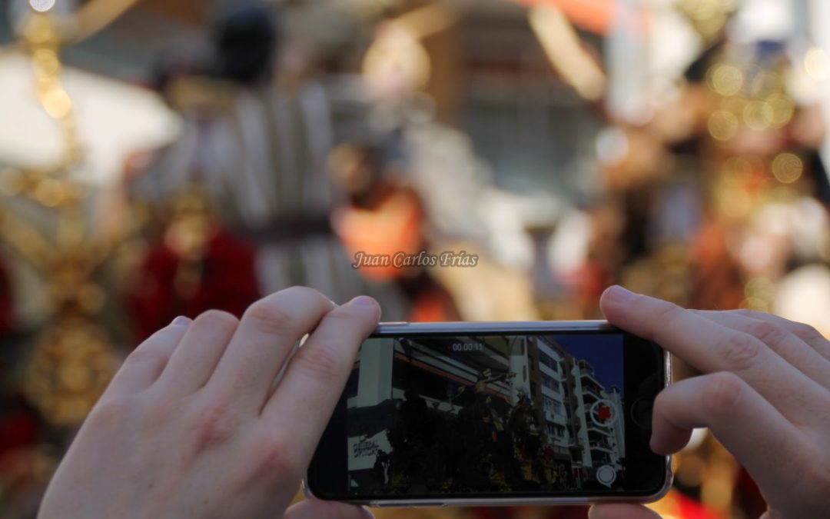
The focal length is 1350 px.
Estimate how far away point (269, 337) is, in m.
0.476
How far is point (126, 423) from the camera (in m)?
0.468
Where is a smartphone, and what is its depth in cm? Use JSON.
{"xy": [496, 418], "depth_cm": 51.8}
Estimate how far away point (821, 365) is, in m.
0.484
